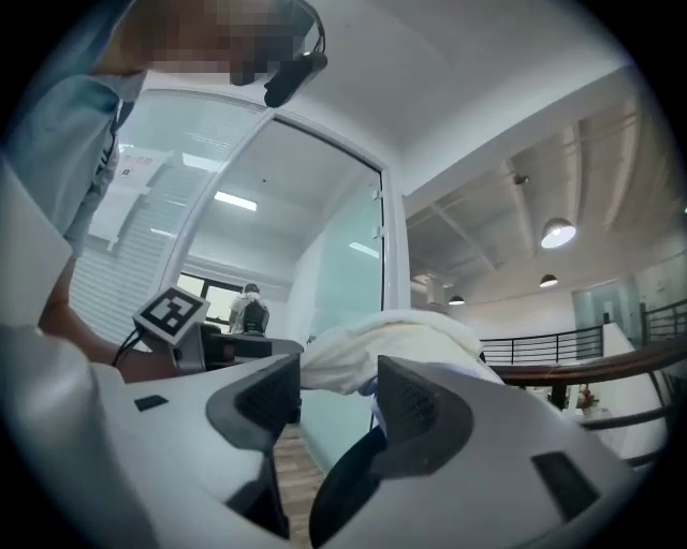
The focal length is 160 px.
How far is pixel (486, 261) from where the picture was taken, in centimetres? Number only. 364.6
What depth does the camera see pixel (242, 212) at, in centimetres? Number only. 298.8
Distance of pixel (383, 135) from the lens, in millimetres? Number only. 1285
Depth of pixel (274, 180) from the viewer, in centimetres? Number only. 243.8
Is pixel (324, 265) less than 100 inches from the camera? Yep
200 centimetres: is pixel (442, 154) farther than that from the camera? Nope
